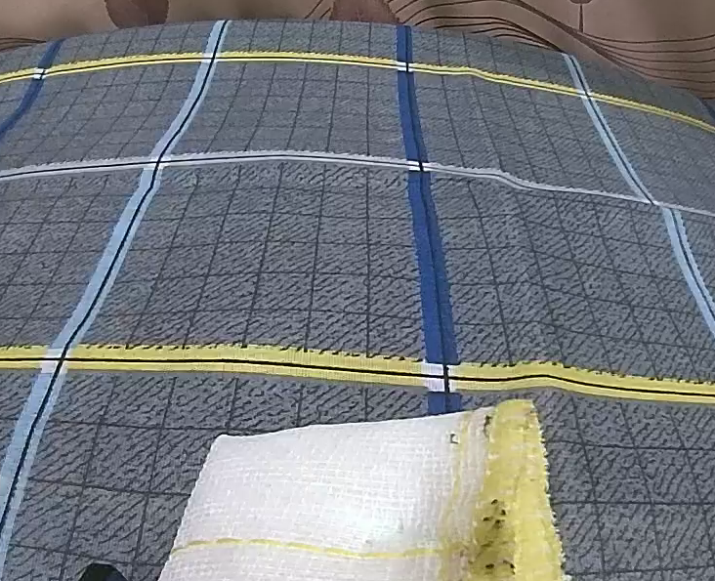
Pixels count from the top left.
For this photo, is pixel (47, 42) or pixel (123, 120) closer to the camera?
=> pixel (123, 120)
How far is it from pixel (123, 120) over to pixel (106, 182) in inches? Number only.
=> 2.3
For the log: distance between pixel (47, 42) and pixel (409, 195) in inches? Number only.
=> 10.9
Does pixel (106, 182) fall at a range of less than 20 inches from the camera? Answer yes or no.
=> Yes
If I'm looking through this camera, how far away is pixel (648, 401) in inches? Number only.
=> 6.0
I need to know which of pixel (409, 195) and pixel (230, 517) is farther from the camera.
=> pixel (409, 195)
